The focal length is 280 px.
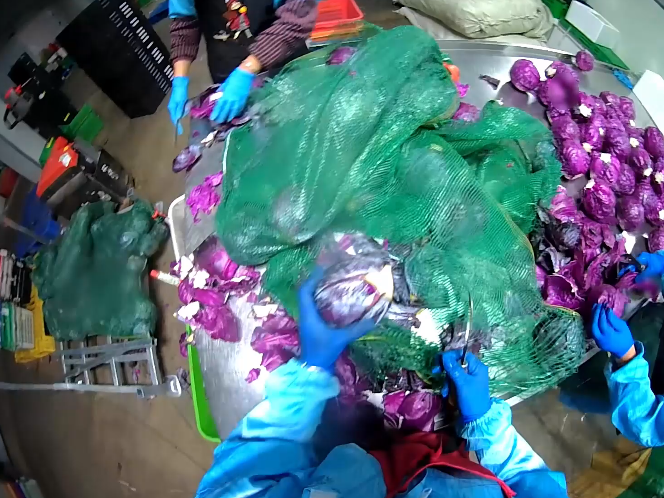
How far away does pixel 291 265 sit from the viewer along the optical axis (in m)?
0.555

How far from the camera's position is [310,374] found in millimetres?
373

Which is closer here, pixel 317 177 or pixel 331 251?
pixel 317 177

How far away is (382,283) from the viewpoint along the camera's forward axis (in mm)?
386

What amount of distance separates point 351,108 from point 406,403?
0.569 m

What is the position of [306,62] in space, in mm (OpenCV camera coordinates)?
(-80, -548, 689)

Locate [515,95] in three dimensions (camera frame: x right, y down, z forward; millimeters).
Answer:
(605, -514, 675)

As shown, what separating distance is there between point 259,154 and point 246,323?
14.37 inches

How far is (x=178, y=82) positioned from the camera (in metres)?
0.656

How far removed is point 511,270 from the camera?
1.695 feet

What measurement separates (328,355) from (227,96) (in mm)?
674

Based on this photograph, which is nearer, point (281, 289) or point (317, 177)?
point (317, 177)

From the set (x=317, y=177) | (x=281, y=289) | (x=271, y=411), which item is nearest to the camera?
(x=271, y=411)

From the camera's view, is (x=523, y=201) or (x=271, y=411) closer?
(x=271, y=411)

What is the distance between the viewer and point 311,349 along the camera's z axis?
385mm

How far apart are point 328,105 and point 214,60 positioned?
0.596m

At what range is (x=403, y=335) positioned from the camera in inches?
18.25

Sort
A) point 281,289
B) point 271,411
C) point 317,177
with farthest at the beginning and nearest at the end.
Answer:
1. point 281,289
2. point 317,177
3. point 271,411

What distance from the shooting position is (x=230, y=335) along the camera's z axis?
56.8cm

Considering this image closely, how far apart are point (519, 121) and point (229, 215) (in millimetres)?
649

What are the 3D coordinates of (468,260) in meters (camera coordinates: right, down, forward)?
(0.284, 0.024, 0.534)

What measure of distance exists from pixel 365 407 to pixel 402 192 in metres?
0.440

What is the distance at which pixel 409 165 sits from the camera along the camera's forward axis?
0.530 m
